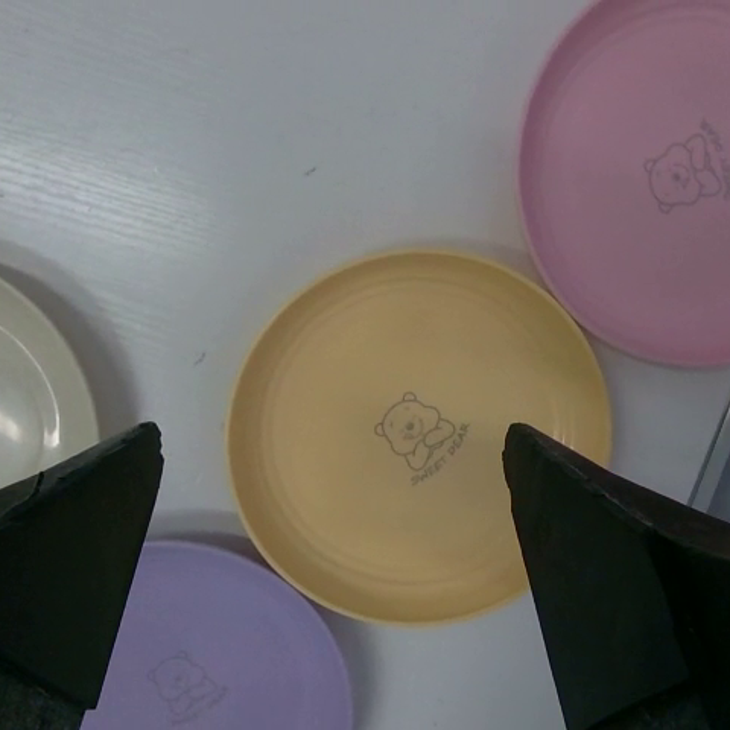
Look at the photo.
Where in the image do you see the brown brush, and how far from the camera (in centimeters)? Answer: The camera can't see the brown brush from here.
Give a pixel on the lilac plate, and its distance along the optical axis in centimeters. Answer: (219, 656), 33.9 centimetres
